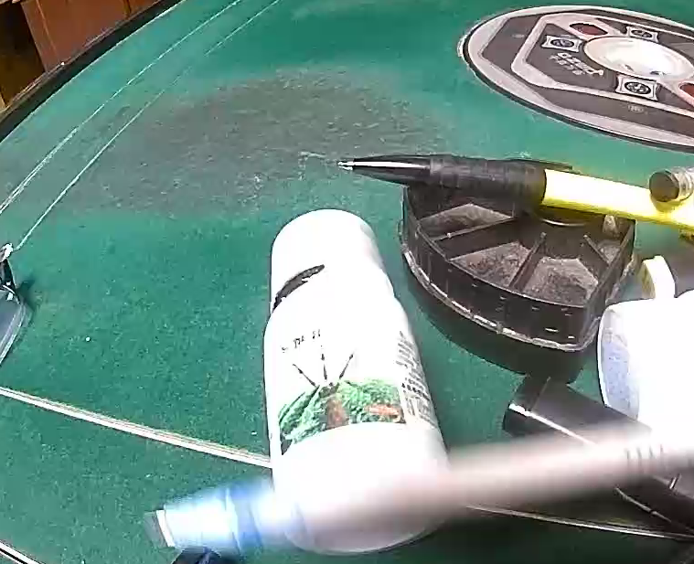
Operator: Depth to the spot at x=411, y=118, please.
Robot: The spot at x=411, y=118 sits about 9.2 inches away.
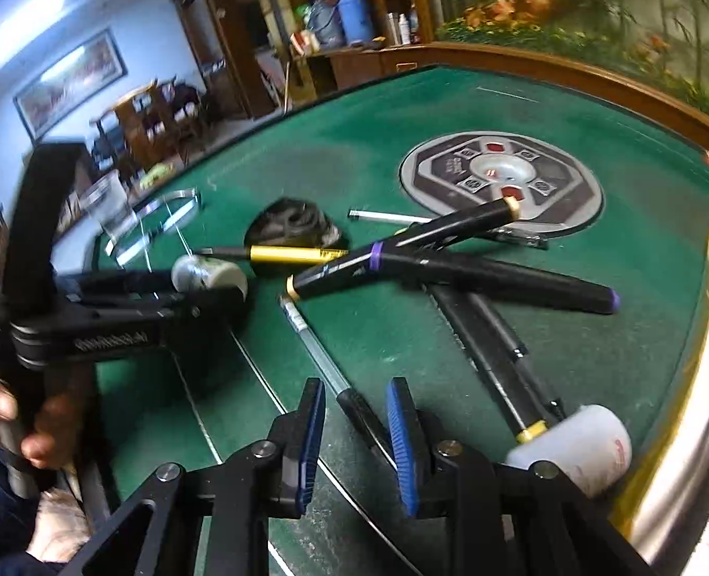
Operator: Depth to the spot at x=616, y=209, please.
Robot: The spot at x=616, y=209 sits about 7.8 inches away.
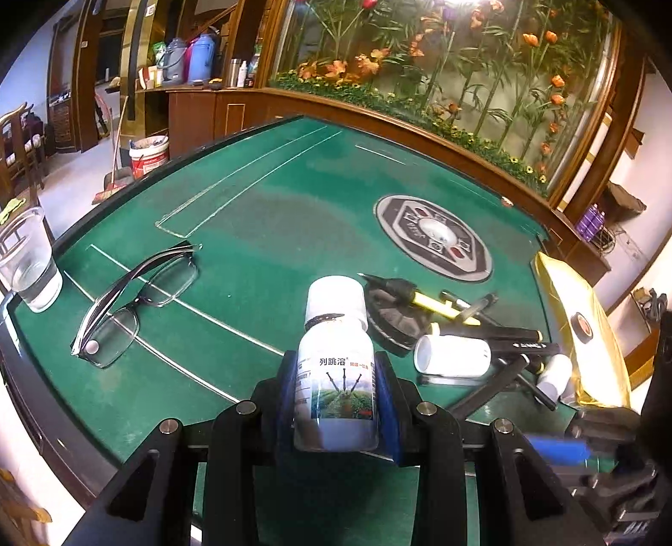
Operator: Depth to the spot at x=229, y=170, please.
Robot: The spot at x=229, y=170 sits about 13.6 inches away.
